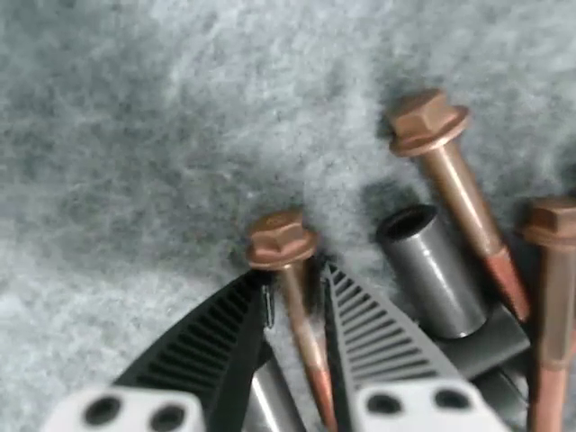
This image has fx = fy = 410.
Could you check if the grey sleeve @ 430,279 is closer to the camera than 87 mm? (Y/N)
N
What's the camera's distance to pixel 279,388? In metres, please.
Around 0.130 m
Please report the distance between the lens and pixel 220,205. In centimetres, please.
Around 12.0 cm
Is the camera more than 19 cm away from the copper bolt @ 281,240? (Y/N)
N
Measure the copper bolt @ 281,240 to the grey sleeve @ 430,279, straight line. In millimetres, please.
Around 43 mm
